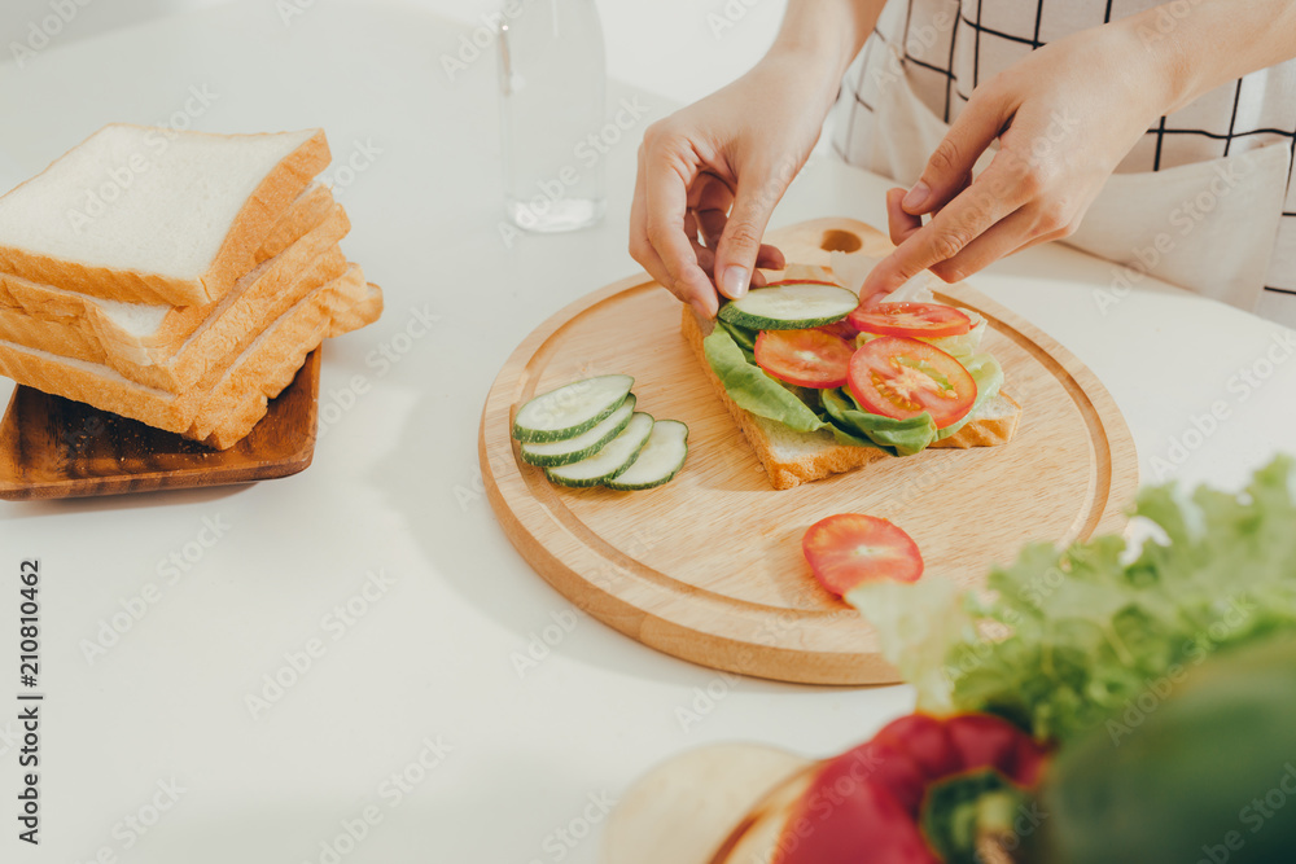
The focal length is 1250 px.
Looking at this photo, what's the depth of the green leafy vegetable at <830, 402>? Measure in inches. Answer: 20.1 in.
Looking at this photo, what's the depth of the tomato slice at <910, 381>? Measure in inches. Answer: 20.2 in.
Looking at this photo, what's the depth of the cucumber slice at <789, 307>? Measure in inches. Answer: 21.4 in.
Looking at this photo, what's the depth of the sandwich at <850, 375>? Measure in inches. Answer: 20.1 in.
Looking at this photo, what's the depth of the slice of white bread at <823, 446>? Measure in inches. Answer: 19.9 in.
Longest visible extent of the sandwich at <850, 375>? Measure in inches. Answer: 5.4 in.
